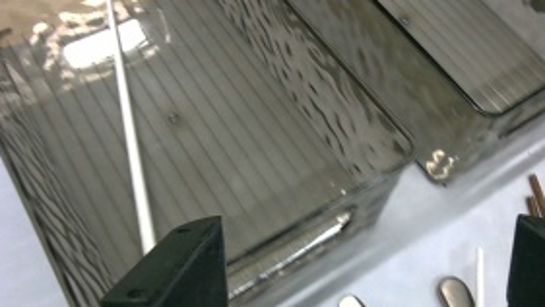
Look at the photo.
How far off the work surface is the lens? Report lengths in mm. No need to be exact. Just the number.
237
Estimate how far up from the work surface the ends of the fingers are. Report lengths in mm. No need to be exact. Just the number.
131
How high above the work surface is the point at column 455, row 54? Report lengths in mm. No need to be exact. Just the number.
0
